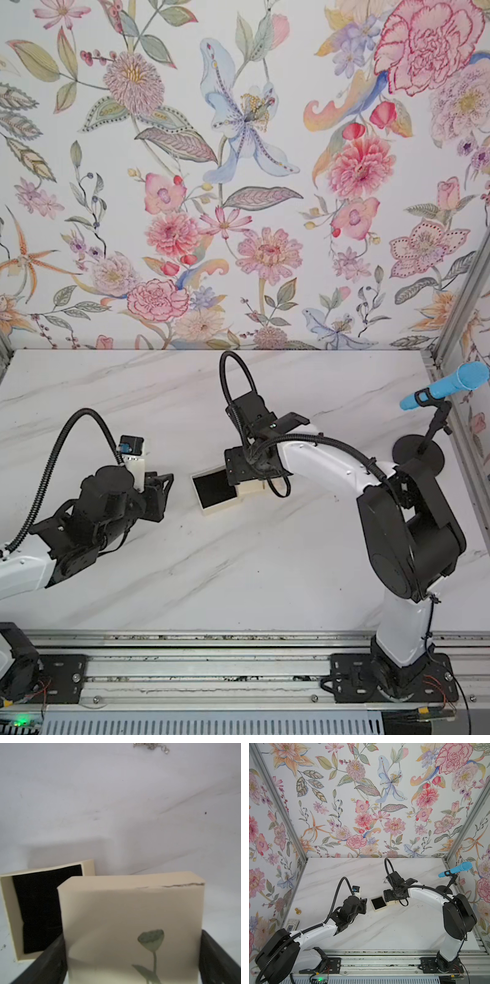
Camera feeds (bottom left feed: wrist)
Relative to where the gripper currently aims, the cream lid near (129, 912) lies 0.1 centimetres left and 2.9 centimetres up.
